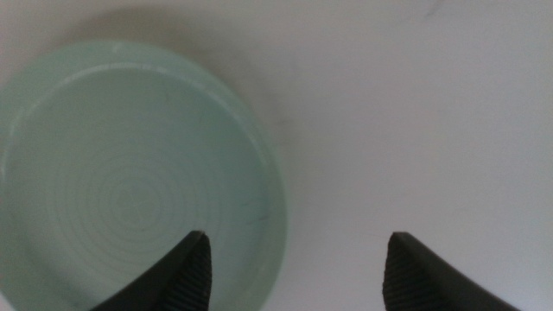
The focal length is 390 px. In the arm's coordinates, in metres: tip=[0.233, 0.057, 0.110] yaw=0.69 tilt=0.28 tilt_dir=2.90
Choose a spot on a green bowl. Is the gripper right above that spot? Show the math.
Green bowl: at (130, 180)
Going straight down, the gripper lands at: (320, 188)
Gap right in the picture ≈ -0.108 m
Gap up in the picture ≈ 0.002 m
Picture right, in the arm's axes = (cos(yaw), sin(yaw)) = (cos(0.69), sin(0.69)) = (0.771, 0.637)
Picture up, in the arm's axes = (-sin(yaw), cos(yaw)) = (-0.637, 0.771)
Move = gap right × picture right + gap up × picture up = -0.108 × (0.771, 0.637) + 0.002 × (-0.637, 0.771) = (-0.085, -0.067) m
New position = tip + move = (0.233, 0.057) + (-0.085, -0.067) = (0.148, -0.010) m
Length of the move = √((-0.085)² + (-0.067)²) = 0.108 m
Lined up (within 0.02 m)? 0.108 ≥ 0.02, so no
